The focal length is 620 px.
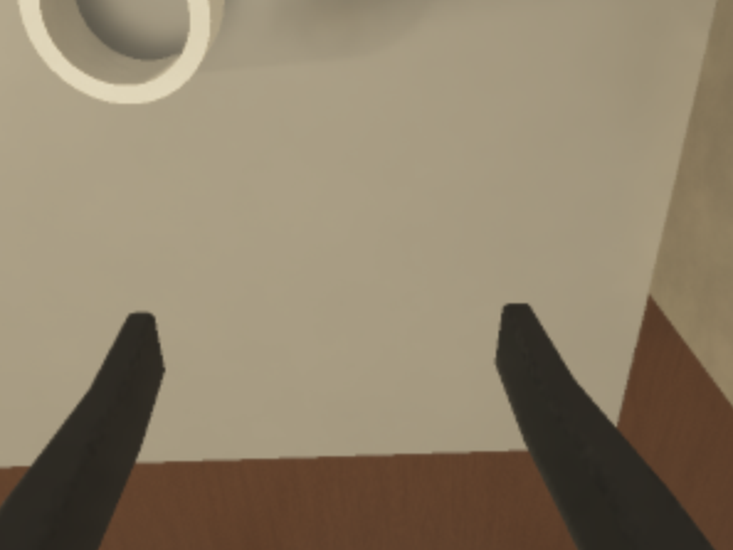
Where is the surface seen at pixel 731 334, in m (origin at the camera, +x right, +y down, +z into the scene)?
(0.330, 0.051, 0.608)

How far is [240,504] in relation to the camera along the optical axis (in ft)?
6.751

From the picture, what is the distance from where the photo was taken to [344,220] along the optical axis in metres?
0.423

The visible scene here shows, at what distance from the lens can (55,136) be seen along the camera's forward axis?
1.227 feet

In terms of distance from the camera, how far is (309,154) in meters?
0.392

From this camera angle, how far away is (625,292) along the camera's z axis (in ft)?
1.546

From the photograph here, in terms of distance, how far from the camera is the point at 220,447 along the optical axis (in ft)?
1.806

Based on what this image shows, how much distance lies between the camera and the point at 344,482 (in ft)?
6.600

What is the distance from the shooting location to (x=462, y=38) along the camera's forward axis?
35.5 centimetres

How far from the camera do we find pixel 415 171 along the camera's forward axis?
40.4cm
